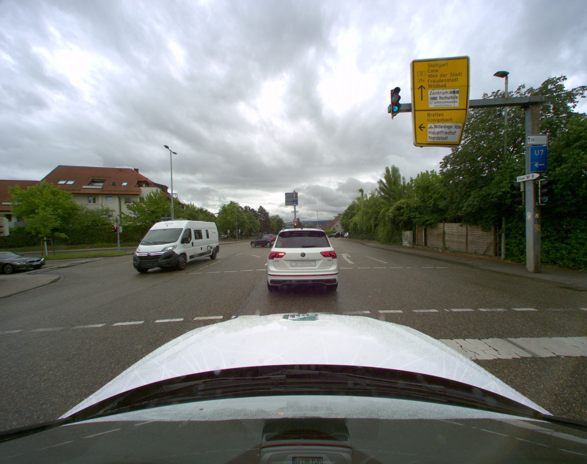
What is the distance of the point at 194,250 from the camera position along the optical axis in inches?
461

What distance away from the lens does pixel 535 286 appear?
611 cm

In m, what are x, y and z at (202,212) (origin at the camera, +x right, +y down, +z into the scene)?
(-28.51, -5.37, 65.81)

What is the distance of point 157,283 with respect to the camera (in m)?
7.53

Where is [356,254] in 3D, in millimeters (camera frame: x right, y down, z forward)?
(3818, 1550, 14157)

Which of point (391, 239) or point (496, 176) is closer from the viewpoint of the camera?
point (496, 176)

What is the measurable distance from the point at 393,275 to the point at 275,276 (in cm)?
460

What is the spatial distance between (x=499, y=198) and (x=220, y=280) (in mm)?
14046

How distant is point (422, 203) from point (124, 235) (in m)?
38.3

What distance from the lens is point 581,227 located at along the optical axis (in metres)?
7.68

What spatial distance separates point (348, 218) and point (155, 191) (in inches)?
1387

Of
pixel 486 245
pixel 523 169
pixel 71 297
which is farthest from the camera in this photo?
pixel 486 245

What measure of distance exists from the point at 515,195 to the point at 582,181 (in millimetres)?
1838

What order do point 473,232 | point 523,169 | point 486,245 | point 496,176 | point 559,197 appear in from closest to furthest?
point 559,197
point 523,169
point 496,176
point 486,245
point 473,232

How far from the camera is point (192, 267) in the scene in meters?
11.0

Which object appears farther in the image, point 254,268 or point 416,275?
point 254,268

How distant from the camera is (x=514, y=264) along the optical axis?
365 inches

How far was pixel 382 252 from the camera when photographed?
1616 cm

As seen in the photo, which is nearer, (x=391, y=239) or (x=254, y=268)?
(x=254, y=268)

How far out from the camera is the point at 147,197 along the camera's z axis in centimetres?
3320

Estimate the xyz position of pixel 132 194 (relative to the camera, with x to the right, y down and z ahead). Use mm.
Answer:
(-28510, -6096, 37951)

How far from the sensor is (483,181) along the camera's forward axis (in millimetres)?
12311

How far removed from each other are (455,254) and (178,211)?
36659 mm
